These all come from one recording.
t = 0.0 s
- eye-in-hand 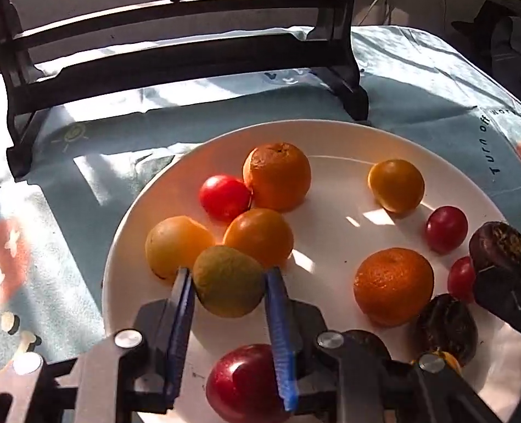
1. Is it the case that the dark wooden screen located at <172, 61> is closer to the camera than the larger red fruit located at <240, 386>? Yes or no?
no
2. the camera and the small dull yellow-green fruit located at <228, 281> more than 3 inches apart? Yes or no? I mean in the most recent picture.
yes
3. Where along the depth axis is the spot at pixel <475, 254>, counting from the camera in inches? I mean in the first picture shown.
5.3 inches
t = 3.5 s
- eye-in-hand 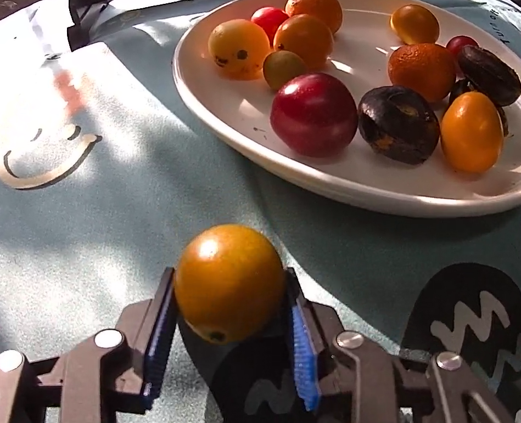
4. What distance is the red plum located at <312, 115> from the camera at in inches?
5.5 inches
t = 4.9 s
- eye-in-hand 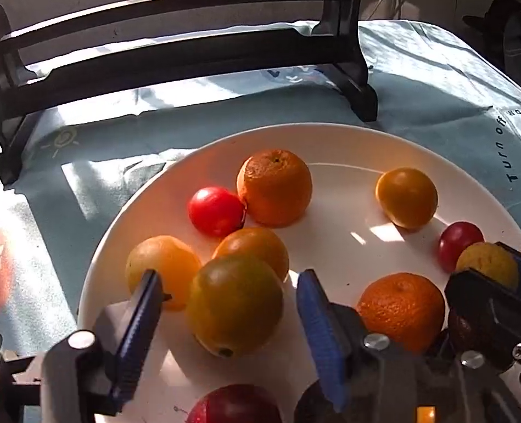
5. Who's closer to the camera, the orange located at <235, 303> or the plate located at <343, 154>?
the orange
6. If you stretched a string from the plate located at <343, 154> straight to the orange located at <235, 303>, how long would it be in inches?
5.9 inches
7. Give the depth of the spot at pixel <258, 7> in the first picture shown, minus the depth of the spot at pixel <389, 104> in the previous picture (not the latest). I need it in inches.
5.3 inches
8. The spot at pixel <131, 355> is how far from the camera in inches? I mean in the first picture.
2.9 inches
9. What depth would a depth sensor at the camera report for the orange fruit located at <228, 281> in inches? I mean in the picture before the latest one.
3.8 inches
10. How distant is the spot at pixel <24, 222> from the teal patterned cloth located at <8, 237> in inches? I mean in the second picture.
0.5 inches
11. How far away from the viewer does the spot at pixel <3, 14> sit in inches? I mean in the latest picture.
8.3 inches
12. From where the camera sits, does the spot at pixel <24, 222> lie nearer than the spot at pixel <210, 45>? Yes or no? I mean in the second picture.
yes
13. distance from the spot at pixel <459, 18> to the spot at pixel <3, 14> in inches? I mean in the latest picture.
50.7 inches
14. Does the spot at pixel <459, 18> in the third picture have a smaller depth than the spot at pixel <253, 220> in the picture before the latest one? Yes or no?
no
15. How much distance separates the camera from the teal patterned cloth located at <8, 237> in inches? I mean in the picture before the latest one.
5.6 inches
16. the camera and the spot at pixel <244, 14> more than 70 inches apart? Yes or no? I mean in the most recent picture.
no
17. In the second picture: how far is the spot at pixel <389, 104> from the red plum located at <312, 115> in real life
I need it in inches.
1.7 inches
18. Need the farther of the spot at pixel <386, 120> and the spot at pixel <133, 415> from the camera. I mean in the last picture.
the spot at pixel <386, 120>
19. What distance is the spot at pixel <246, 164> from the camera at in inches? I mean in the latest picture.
7.8 inches
